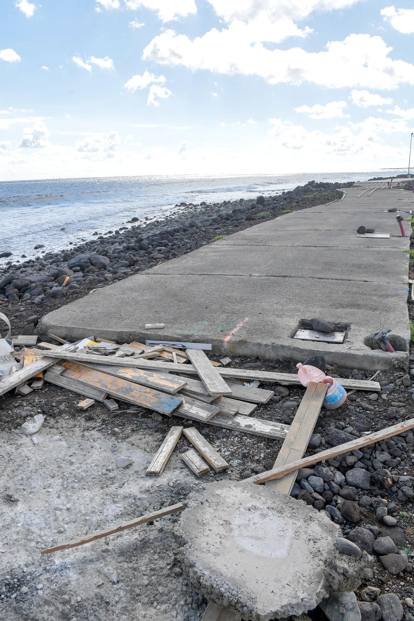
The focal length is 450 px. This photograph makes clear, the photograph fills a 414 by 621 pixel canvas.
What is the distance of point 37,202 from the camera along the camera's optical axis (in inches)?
1829

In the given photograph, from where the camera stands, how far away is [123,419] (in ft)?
11.1

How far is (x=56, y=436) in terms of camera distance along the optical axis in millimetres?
3197

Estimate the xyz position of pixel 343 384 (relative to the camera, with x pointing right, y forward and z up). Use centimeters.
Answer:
(109, 356, -59)

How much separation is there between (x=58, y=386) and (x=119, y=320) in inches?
46.2

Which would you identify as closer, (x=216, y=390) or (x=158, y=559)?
(x=158, y=559)

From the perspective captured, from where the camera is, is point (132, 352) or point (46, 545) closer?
point (46, 545)

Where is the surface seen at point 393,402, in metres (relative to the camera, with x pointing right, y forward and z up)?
(1.40, 3.36, -0.69)

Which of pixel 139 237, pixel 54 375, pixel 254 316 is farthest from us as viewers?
pixel 139 237

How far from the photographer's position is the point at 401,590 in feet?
6.64

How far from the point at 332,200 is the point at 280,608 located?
68.7 ft

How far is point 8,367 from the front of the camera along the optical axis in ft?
13.5

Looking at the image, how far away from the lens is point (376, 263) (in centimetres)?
671

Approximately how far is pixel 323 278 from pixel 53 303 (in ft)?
13.2

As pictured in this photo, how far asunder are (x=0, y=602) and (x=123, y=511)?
2.27 ft

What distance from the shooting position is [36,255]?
14.7 m

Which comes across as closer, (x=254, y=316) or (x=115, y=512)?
(x=115, y=512)

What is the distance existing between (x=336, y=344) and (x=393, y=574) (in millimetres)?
2180

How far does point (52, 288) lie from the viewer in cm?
802

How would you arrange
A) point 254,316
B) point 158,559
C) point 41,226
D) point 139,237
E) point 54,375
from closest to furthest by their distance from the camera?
point 158,559 < point 54,375 < point 254,316 < point 139,237 < point 41,226

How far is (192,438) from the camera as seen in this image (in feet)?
9.93

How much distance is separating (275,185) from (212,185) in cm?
1342

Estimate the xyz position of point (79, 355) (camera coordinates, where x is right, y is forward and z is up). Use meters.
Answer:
(-1.15, 4.02, -0.41)
